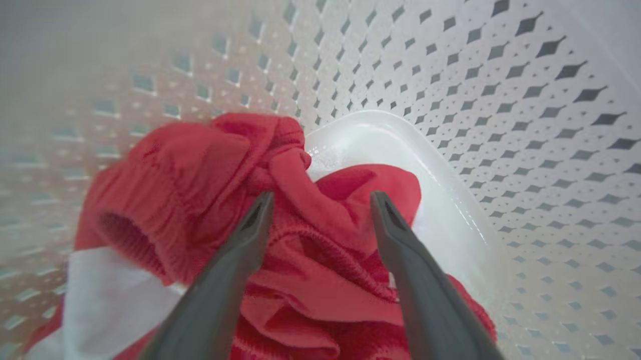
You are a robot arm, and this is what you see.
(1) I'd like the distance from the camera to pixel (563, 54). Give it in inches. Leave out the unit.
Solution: 3.5
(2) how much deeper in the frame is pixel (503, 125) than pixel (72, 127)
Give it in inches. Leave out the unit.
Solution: 2.3
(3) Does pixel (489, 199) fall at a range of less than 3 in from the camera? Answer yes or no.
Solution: No
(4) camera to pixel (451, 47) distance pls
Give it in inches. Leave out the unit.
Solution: 4.4
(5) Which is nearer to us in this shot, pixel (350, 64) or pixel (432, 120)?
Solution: pixel (350, 64)
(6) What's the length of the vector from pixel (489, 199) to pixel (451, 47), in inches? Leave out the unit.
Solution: 3.9
